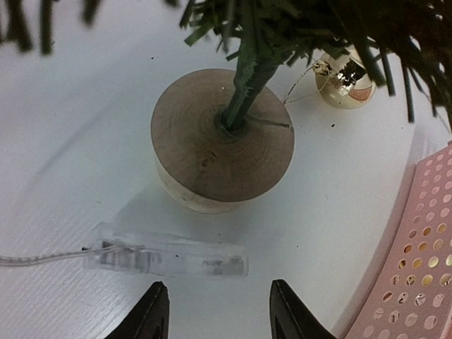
To line the gripper up with the gold bauble at [343, 82] in its own frame, it must move 75 mm up.
Moving straight along its axis, the tool tip reaches the level of the gold bauble at [343, 82] after 124 mm.
The lateral shift required before the jaws line up with the gold bauble at [343, 82] is 102 mm right.
